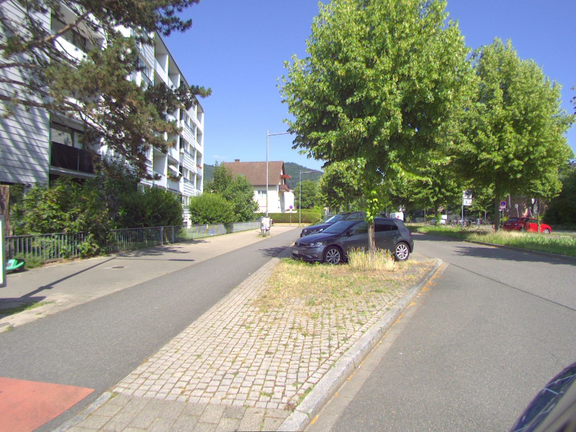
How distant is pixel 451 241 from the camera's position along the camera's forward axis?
2028cm

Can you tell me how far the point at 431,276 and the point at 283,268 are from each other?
11.9 ft

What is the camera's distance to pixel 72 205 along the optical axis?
34.5 ft

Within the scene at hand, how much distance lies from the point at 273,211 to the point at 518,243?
49.5 meters

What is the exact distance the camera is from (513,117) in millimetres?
17748

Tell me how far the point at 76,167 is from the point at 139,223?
536 centimetres

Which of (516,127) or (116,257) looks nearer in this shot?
(116,257)

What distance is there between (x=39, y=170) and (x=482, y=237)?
21.8m

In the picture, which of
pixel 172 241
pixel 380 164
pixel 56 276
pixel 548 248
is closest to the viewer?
pixel 56 276

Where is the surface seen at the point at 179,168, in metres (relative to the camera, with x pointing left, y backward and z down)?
(10.95, -35.34, -4.61)

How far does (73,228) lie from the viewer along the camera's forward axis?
10.00m

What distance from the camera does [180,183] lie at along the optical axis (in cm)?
3312

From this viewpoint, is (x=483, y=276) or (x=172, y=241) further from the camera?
(x=172, y=241)

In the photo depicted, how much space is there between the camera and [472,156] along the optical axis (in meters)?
18.9

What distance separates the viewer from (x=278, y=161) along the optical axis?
228 feet

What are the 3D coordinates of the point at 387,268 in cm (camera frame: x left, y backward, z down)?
(-248, -914, 125)

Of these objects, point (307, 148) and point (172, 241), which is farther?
point (172, 241)

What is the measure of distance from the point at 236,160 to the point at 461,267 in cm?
6402

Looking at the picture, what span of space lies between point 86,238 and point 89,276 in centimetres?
357

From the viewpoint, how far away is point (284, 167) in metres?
71.3

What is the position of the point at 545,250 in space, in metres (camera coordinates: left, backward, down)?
(-9.29, -13.54, 1.19)

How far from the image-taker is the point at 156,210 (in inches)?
649

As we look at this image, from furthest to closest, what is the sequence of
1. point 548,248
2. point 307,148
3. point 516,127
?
point 516,127 > point 548,248 > point 307,148
